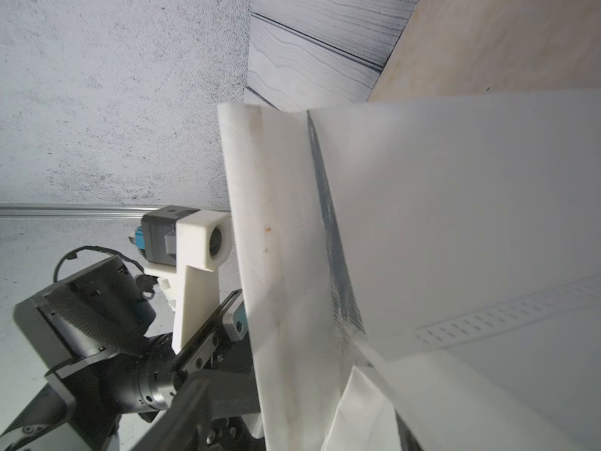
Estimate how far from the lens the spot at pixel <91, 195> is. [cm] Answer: 80.0
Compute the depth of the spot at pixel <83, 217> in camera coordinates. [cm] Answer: 75.9
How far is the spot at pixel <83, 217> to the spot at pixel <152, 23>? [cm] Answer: 54.5
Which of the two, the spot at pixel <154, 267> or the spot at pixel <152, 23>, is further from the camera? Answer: spot at pixel <152, 23>
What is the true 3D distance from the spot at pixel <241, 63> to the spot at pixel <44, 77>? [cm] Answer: 42.6
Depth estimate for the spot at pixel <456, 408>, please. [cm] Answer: 8.6
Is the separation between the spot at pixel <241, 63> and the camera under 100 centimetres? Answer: Yes
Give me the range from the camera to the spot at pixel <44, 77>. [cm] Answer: 55.9
